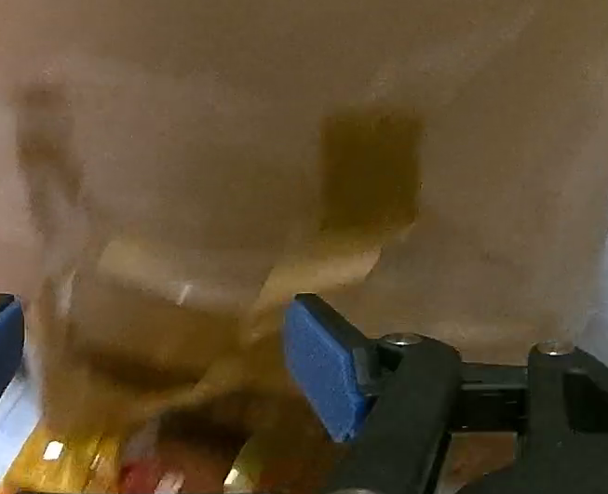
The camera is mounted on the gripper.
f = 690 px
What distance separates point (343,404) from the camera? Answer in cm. Somewhere near 10.0 centimetres.
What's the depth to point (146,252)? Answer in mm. Estimated at 234 millimetres.
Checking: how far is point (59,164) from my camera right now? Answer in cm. Approximately 22.2 centimetres.
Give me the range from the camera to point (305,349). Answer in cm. It's 12.0 centimetres away.
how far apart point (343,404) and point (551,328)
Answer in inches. Best guess: 5.2 inches.
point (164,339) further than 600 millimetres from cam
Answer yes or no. no
